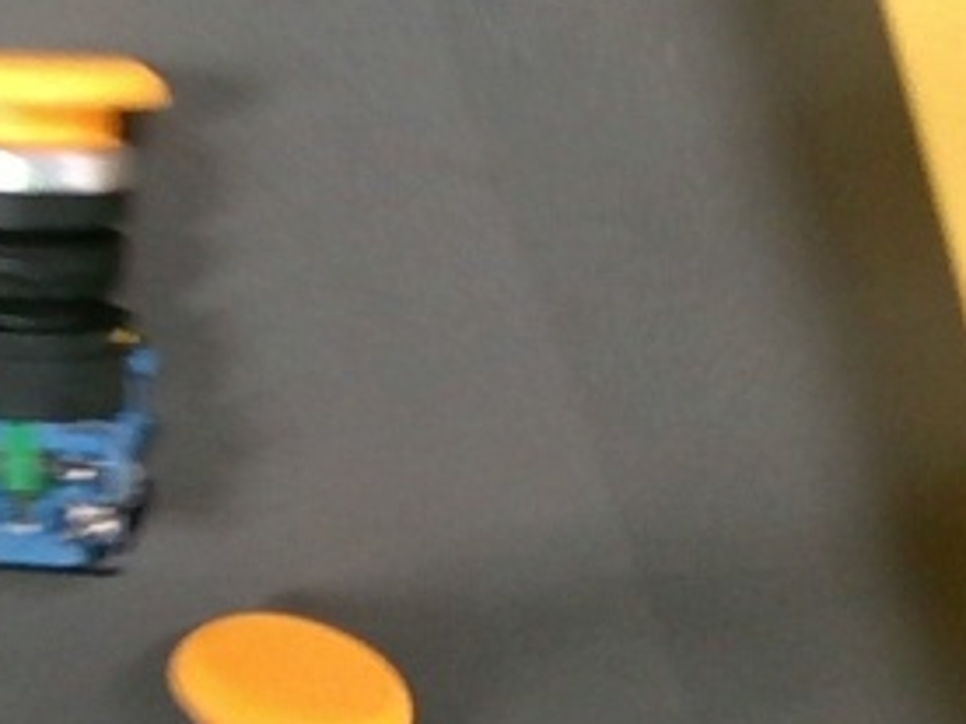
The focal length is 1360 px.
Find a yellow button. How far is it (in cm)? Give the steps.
Location: (299, 697)
Opposite edges: (169, 663), (410, 723)
Apparent size = sqrt((410 - 169)^2 + (723 - 663)^2) = 248 px
Real size: about 4.0 cm
Depth = focal length * real size / apparent size = 1360 * 4.0 / 248 = 21.9 cm
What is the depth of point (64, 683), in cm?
24.7
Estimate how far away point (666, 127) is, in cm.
22.2
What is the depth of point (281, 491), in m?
0.24
